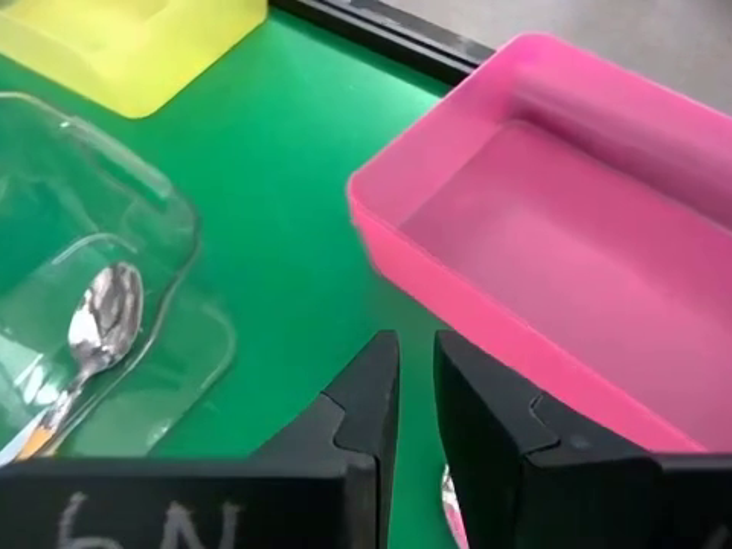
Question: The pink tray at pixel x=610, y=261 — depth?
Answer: ~30.5 centimetres

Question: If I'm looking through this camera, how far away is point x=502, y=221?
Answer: ~32.7 centimetres

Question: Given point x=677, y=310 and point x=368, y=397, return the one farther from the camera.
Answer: Point x=677, y=310

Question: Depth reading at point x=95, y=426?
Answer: ~27.2 centimetres

